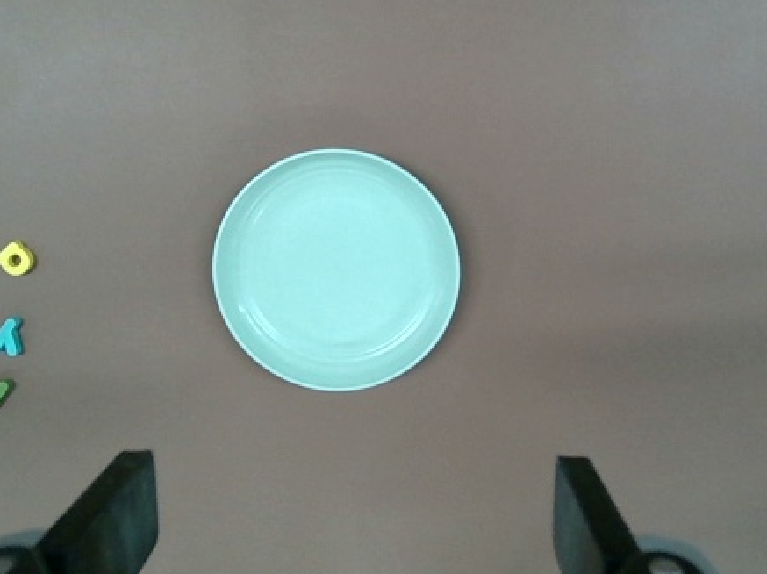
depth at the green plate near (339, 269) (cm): 56.7
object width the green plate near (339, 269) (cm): 20.1
